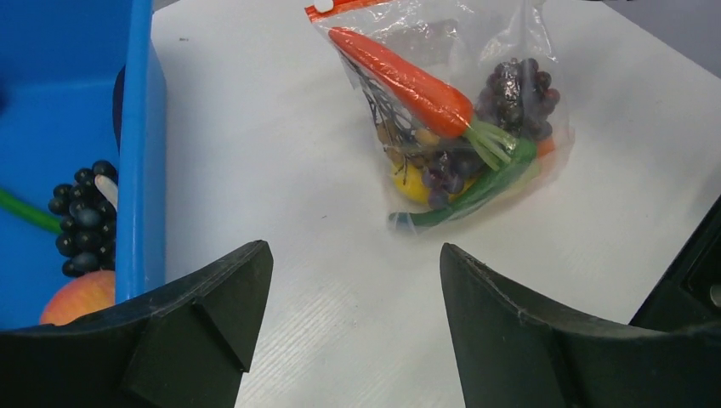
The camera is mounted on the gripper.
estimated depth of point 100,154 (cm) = 41.2
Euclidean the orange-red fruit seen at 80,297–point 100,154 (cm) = 20.2
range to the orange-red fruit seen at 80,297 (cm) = 27.9
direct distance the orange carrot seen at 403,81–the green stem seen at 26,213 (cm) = 39.0
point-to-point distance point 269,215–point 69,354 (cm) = 35.8
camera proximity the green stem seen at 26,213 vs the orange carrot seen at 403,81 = orange carrot
